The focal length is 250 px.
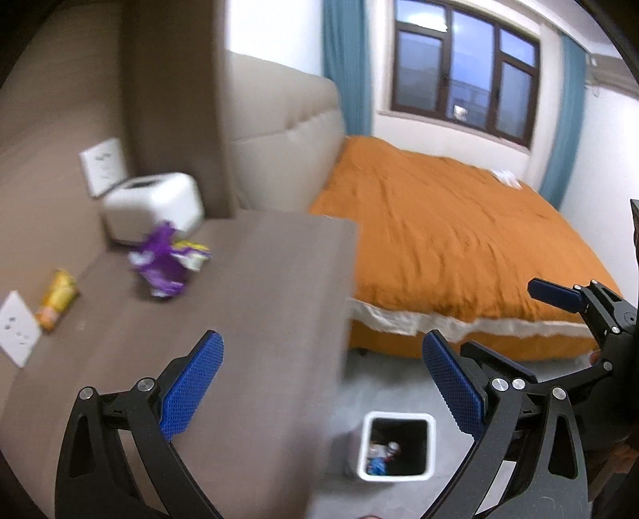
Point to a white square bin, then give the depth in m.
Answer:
[395, 445], 0.645 m

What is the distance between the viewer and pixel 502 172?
152.9 centimetres

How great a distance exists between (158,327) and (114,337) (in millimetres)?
65

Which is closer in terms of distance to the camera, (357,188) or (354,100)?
(357,188)

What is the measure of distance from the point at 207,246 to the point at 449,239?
82.3 centimetres

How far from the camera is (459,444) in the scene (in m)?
0.673

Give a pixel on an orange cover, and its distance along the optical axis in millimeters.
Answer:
[451, 248], 788 millimeters

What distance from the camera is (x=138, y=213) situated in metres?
0.279

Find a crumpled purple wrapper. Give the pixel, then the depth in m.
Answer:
(162,262), 0.228 m

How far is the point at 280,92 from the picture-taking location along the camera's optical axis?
1.951ft

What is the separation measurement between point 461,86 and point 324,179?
1.968 meters

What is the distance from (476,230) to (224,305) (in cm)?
103.6

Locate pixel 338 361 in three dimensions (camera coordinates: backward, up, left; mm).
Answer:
(-204, -83, -17)

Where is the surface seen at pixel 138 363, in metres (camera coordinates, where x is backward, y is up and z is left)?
(-0.181, -0.097, 0.181)

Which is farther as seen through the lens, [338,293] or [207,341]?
[338,293]

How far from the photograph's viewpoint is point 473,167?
5.617 feet

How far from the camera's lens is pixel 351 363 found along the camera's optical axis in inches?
40.29

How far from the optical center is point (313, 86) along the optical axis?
95.3 centimetres

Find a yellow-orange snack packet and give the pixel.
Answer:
(58, 300)

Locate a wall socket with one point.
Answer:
(102,166)

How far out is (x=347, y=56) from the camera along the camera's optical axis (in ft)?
4.946

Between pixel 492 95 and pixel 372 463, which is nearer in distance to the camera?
pixel 372 463
